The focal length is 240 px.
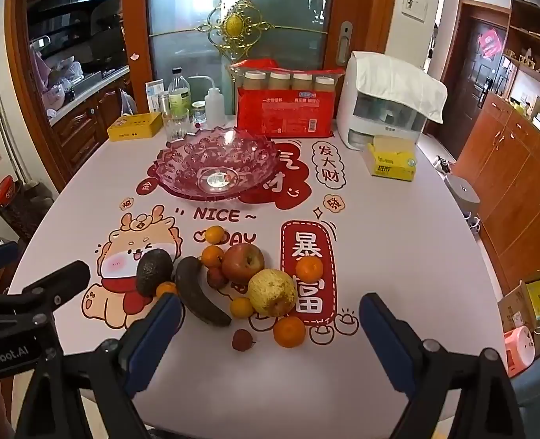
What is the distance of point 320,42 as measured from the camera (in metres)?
0.60

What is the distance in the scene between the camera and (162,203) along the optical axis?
48.5 centimetres

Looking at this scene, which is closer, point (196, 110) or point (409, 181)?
point (409, 181)

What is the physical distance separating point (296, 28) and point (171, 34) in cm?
41.1

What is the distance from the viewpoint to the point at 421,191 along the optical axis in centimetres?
57.6

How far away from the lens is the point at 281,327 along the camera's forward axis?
30.2 cm

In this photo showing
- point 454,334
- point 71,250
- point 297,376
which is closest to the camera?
point 297,376

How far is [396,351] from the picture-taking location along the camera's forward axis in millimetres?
74

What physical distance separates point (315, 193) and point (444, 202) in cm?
39.8

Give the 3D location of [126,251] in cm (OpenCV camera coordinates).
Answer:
(-27.3, 5.9, 39.8)

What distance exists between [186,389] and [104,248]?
31.4 cm

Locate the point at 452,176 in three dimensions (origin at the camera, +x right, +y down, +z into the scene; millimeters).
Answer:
(1201, -296, 1237)

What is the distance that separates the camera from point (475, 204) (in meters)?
1.09

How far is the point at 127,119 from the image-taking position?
680 mm

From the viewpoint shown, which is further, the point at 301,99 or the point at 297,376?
the point at 301,99

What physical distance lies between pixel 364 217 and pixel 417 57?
0.62 metres

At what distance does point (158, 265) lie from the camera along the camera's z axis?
0.34 metres

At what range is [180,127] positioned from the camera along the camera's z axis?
0.68 metres

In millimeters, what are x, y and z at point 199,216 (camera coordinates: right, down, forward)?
(-139, -6, 465)

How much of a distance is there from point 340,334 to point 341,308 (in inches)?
1.75

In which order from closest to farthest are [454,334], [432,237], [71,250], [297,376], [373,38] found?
[297,376]
[454,334]
[71,250]
[432,237]
[373,38]

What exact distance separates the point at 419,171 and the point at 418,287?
0.43 metres

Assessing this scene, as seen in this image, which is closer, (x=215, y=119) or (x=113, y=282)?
(x=113, y=282)
